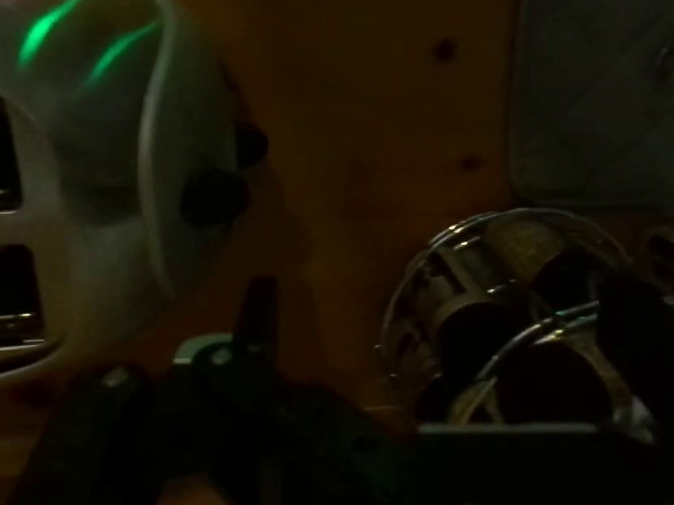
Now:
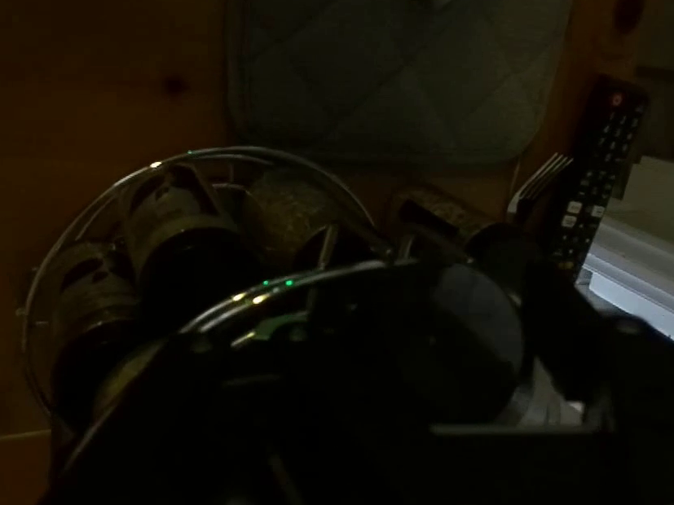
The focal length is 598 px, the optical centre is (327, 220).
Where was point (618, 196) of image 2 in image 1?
out of view
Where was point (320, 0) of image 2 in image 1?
[580, 90]
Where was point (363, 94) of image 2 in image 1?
[615, 155]
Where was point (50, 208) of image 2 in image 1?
[388, 252]
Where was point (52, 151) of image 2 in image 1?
[390, 215]
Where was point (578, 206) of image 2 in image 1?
out of view
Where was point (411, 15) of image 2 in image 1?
[656, 89]
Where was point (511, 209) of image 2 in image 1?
out of view
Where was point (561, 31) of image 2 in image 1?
out of view
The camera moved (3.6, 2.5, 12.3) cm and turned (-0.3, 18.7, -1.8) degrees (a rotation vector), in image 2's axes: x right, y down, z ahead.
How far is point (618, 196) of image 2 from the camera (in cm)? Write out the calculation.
Match in image 1: out of view, so can't triangulate
Estimated depth ≈ 174.6 cm
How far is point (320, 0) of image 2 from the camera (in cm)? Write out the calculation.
Match in image 1: (580, 90)
Lens distortion: small
With the camera's turn undone = (580, 90) rotated by (0.3, -18.7, 1.8) degrees = (375, 101)
Parallax in y = 101 - 0 = 101 px
Pixels from centre = 101 - 220 = -119 px
Depth = (focal length · move down - pixels from centre · move ahead) / parallax = (598 · 2.5 - (-119) · 12.3) / 101 = (1495 - (-1463.7)) / 101 = 2958.7 / 101 = 29.3 cm
